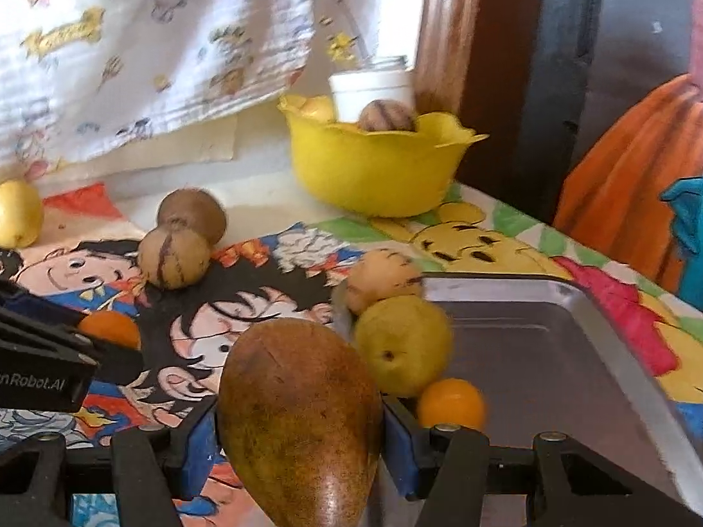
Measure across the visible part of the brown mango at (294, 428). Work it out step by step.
Physical size ≈ 4.4 cm
Endpoints: (217, 428), (381, 428)
Size in the image = 381 - 217 = 164 px
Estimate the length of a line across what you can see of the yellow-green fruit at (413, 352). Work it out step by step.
Physical size ≈ 4.9 cm
Endpoints: (384, 300), (430, 382)
Size in the image = √((430 - 384)² + (382 - 300)²) = 94 px
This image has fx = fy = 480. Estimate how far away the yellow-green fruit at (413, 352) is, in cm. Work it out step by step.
Depth = focal length · physical size / size in the image = 480 · 4.9 / 94 = 25.0 cm
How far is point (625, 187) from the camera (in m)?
0.60
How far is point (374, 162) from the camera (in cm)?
42.1
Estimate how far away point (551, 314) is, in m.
0.33
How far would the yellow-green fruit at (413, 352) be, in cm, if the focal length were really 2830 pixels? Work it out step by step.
Depth = focal length · physical size / size in the image = 2830 · 4.9 / 94 = 147.5 cm
